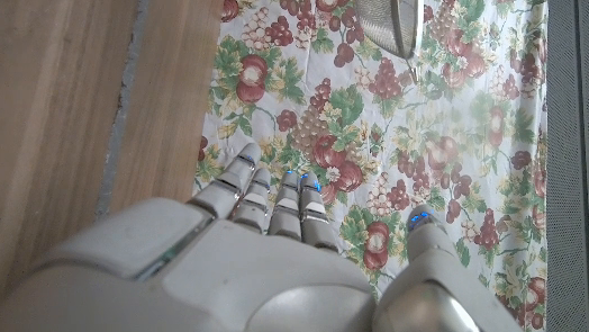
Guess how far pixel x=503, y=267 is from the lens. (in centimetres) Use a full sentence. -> From where the picture was taken, pixel x=503, y=267 is about 54.6 centimetres away.
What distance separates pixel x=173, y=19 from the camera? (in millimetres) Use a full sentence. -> Pixel x=173, y=19 sits 326 millimetres from the camera.
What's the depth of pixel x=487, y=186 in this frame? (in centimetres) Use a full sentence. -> Seen from the camera, pixel x=487, y=186 lies at a depth of 55.6 centimetres.
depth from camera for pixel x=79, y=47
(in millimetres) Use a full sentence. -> Pixel x=79, y=47 has a depth from the camera of 190 millimetres.
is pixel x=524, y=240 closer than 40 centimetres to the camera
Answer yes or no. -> No
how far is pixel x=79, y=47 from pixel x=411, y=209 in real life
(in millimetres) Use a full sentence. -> The Euclidean distance from pixel x=411, y=209 to pixel x=79, y=47 measures 555 millimetres.
